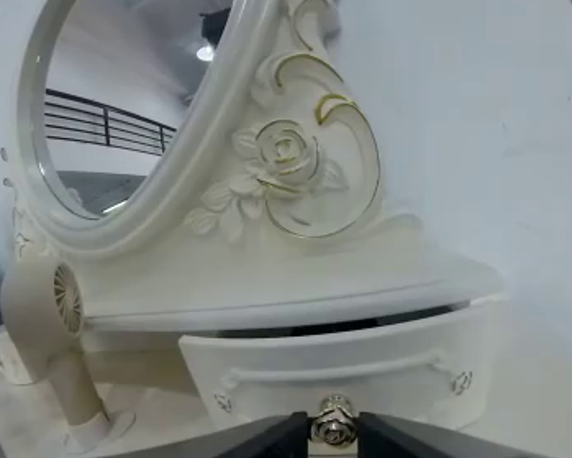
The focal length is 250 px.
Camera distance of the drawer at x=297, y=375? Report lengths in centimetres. 9.7 cm
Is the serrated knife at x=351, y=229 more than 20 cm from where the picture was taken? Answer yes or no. No serrated knife in this image
